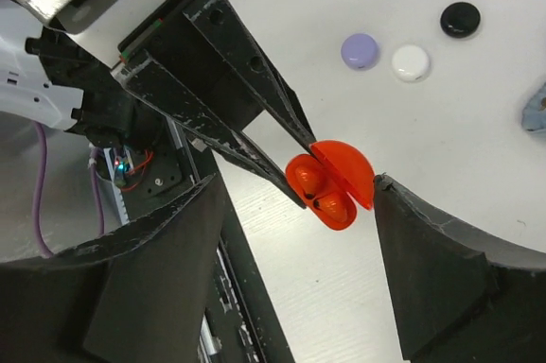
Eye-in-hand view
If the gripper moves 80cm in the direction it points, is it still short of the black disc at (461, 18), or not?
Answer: Nope.
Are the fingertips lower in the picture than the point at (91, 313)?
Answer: Nope.
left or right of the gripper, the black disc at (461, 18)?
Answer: right
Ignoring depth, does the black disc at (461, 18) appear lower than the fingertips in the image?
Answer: Nope.
